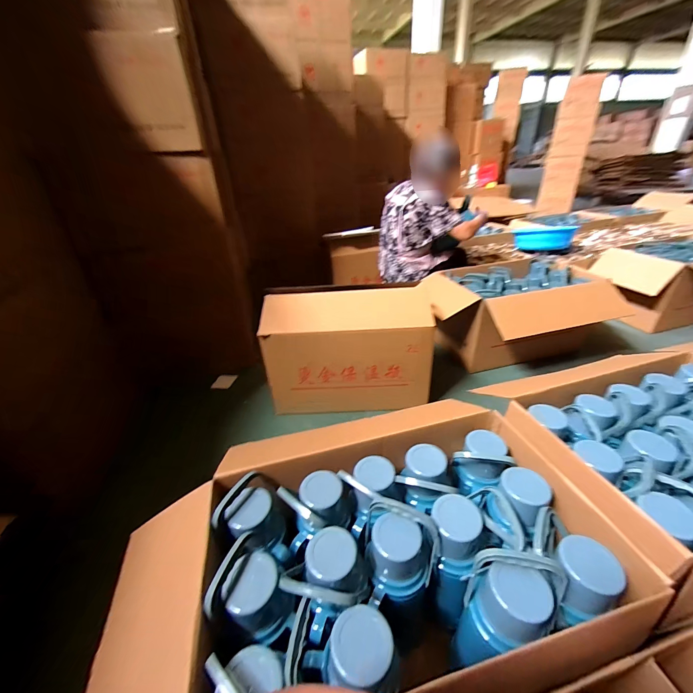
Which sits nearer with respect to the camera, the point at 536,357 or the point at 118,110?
the point at 118,110

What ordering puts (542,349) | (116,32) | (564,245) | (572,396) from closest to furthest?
(572,396)
(116,32)
(542,349)
(564,245)

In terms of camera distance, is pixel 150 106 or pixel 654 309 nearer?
pixel 150 106

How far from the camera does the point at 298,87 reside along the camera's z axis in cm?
203.1

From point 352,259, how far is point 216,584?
74.39 inches

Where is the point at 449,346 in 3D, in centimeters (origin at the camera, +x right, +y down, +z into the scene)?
(53.3, -0.1, 164.8)

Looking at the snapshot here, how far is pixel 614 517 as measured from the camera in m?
0.57

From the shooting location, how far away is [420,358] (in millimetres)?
1292

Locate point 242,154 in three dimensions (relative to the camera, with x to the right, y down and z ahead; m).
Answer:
(-0.641, -1.182, 1.960)

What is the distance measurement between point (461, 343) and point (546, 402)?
758 millimetres

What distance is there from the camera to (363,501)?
0.71 m

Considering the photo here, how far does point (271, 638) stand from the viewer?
1.745ft

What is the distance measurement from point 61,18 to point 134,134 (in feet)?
1.24

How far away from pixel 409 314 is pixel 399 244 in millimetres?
460

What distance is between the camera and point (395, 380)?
134.4 centimetres

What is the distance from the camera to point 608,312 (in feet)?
4.78

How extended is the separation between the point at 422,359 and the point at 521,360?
597 mm

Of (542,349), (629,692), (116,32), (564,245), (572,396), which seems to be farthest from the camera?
(564,245)

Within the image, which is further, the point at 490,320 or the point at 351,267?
the point at 351,267

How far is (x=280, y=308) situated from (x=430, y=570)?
0.99 metres

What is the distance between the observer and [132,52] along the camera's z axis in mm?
1118

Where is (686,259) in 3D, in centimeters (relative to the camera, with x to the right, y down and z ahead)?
(173.9, -44.2, 162.7)

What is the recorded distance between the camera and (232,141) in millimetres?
1870
